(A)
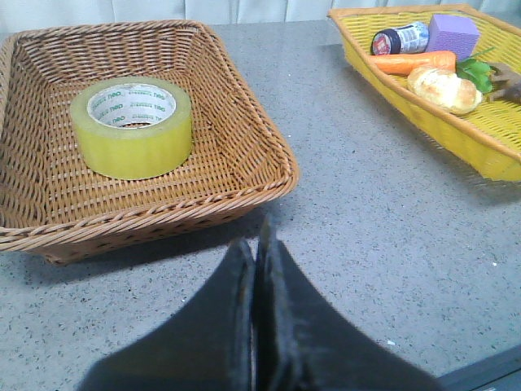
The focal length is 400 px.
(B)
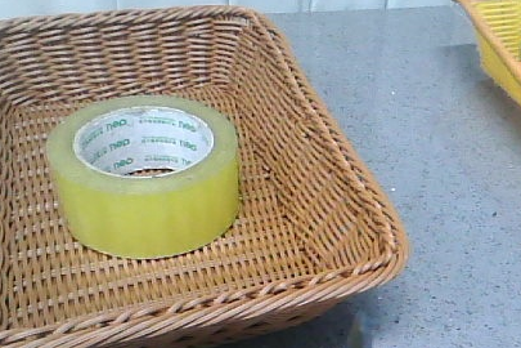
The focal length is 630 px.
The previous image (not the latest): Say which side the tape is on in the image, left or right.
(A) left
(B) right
A
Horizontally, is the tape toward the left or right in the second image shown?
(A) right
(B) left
B
